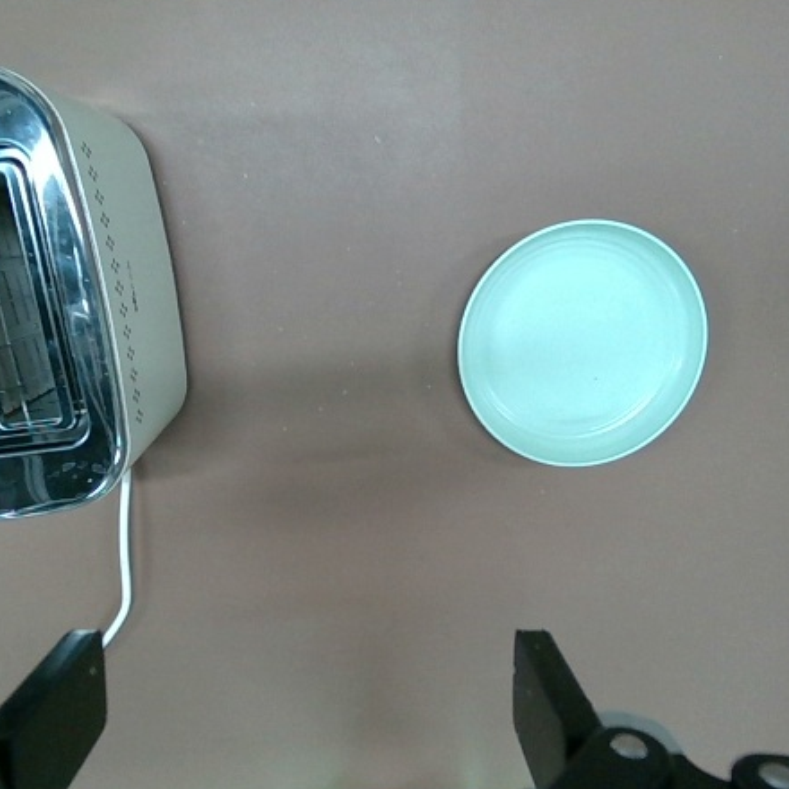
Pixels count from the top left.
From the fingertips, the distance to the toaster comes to 304 mm.
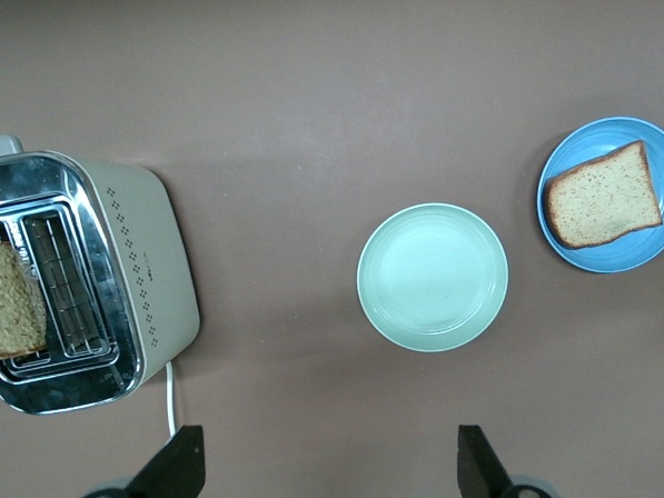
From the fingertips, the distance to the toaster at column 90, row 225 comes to 347 mm.
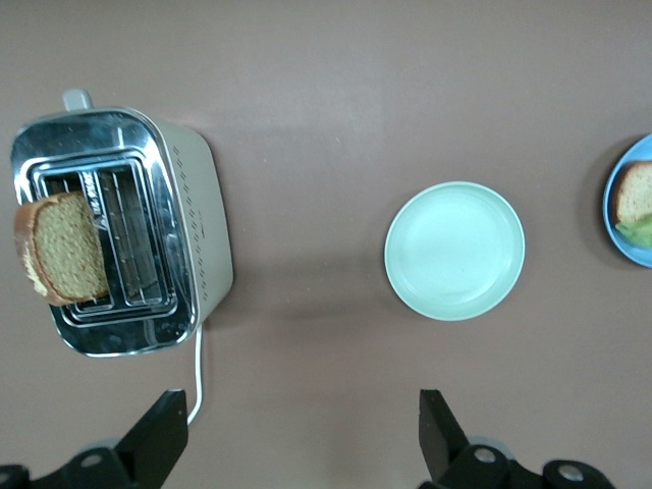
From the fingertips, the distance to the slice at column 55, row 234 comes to 321 mm.
